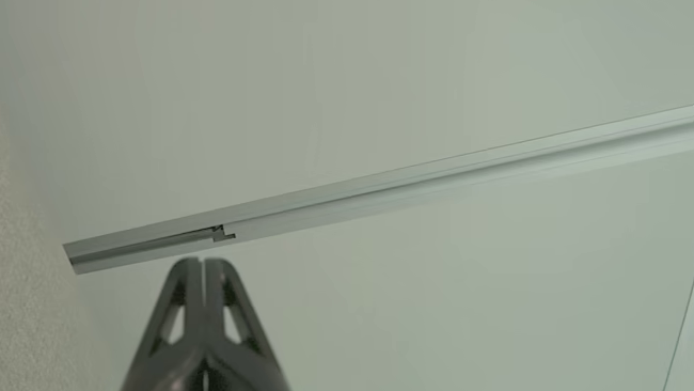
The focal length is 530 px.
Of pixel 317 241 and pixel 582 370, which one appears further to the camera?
pixel 582 370

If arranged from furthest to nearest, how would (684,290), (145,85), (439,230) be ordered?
(684,290), (439,230), (145,85)

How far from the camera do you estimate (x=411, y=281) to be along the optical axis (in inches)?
33.70

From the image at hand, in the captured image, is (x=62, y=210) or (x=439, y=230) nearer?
(x=62, y=210)

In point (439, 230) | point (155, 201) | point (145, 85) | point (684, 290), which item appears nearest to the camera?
point (145, 85)

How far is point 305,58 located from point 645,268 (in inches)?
24.62

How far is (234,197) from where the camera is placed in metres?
0.73

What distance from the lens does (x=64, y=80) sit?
0.59 meters

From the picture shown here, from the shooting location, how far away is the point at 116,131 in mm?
637

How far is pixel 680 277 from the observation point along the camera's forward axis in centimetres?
94.3

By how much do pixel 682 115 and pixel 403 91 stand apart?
1.185ft

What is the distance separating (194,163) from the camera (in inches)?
27.01

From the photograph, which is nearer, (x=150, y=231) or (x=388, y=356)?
(x=150, y=231)

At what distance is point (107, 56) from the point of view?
1.926ft

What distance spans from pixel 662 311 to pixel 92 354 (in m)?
0.92

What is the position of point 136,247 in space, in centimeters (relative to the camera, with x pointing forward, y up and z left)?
(73.2, -7.8, 30.5)

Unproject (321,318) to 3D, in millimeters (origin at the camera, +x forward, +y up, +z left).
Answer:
(867, -200, 41)

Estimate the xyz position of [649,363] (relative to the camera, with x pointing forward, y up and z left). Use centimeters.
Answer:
(103.7, -29.0, -50.8)

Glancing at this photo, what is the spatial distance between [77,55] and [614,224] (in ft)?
2.55

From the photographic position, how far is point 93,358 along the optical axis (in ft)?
1.20

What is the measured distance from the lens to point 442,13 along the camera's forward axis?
26.19 inches

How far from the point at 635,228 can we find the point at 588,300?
136mm

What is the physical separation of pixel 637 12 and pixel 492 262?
0.37m
